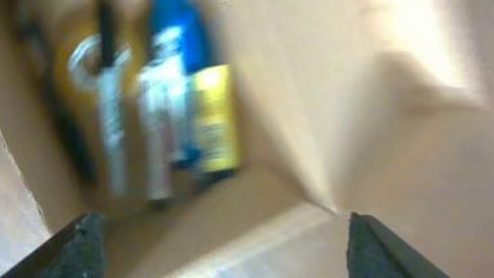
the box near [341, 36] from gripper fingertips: 20 centimeters
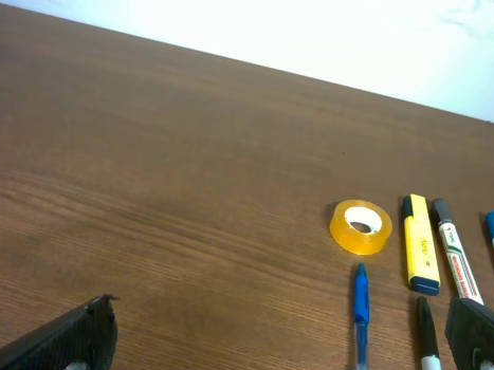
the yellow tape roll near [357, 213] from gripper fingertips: 25 centimeters
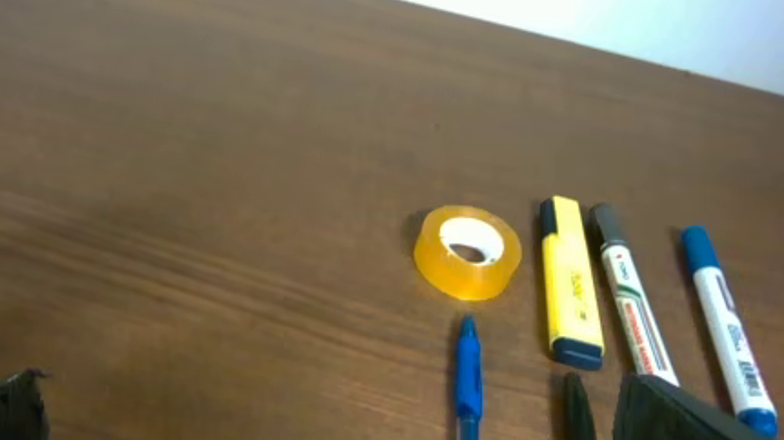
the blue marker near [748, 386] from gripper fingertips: 28 centimeters
